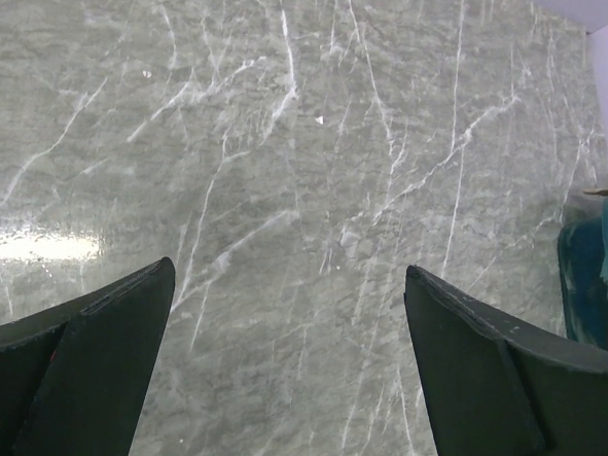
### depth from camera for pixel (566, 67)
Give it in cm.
69.7 cm, roughly.

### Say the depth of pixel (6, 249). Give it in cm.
Roughly 28.9 cm from the viewpoint.

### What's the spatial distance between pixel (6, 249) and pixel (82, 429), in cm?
About 26.0 cm apart.

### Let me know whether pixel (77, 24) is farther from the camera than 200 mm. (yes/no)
Yes

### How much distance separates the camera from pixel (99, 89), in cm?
33.5 cm.

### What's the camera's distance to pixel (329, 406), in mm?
About 386 mm.

